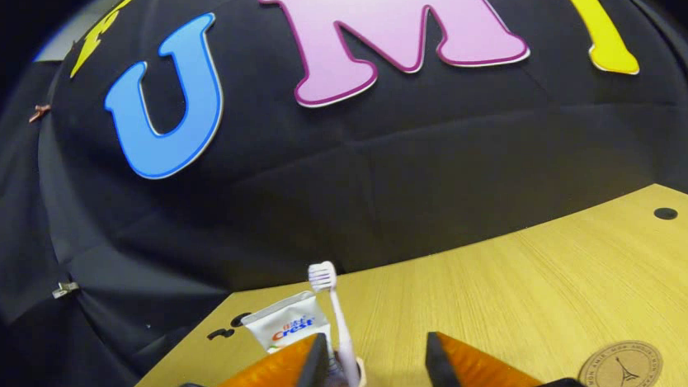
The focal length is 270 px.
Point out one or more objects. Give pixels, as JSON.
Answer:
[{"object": "round coaster", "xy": [621, 372]}, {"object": "toothpaste", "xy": [286, 326]}, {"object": "toothbrush", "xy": [335, 313]}]

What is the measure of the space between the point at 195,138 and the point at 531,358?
1.843 ft

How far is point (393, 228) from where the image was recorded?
0.443m

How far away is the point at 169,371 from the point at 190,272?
0.930 ft

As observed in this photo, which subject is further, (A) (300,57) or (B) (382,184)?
(B) (382,184)

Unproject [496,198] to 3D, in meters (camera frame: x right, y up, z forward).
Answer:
(0.254, -0.004, 0.394)

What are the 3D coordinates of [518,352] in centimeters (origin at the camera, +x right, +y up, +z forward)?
(16.8, -17.1, 17.0)

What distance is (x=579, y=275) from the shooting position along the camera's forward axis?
0.224 meters

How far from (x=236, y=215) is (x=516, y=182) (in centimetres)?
49.5

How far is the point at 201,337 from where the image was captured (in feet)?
1.352

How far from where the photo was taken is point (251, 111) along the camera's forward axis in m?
0.372

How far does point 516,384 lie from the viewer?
5.8 cm

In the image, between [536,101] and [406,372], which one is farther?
[536,101]

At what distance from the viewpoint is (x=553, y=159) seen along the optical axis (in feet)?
1.131

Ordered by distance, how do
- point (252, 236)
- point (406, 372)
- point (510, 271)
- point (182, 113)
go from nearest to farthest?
point (406, 372)
point (510, 271)
point (182, 113)
point (252, 236)

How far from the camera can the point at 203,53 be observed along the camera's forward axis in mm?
336

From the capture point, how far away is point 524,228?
1.335ft

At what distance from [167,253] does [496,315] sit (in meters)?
0.656
